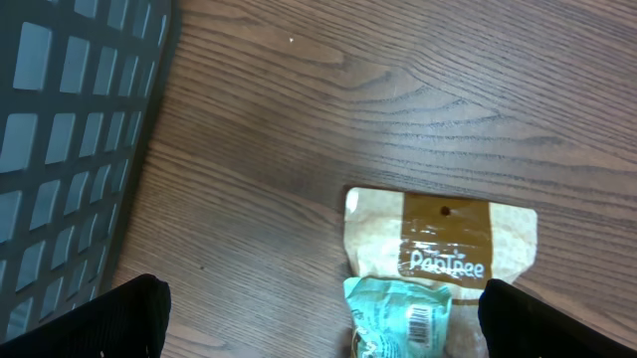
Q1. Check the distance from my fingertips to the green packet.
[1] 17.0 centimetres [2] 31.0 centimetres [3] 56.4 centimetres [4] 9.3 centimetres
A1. 1

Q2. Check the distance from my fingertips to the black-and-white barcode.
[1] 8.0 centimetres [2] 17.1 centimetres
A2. 2

